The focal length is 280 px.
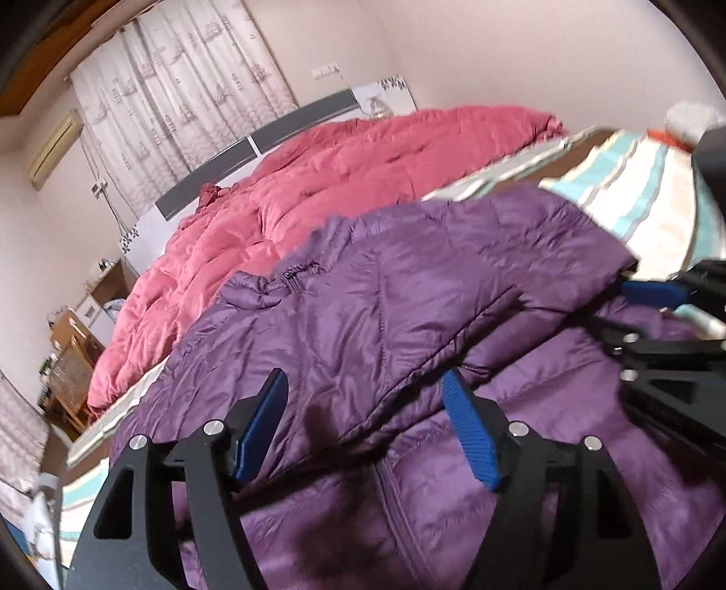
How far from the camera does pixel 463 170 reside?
574 millimetres

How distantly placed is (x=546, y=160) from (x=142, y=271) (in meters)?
2.698

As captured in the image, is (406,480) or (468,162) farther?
(468,162)

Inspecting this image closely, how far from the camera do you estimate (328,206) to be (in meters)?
0.569

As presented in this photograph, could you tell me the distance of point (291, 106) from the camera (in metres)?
1.787

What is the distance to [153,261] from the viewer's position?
1875 mm

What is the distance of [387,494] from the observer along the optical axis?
0.124 meters

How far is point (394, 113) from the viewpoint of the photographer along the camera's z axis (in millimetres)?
2013

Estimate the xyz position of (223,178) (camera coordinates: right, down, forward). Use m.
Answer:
(-1.087, -0.985, 1.826)

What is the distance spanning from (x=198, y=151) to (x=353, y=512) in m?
2.414

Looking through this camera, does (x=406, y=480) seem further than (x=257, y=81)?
No

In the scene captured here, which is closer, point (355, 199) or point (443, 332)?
point (443, 332)

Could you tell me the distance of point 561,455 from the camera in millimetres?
56

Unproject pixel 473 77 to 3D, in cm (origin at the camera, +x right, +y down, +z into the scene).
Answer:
(73.7, -151.8, 129.6)

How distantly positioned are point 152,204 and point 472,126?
2318 millimetres

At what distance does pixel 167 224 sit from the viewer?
1.803 metres

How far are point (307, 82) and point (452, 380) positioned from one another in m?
2.533
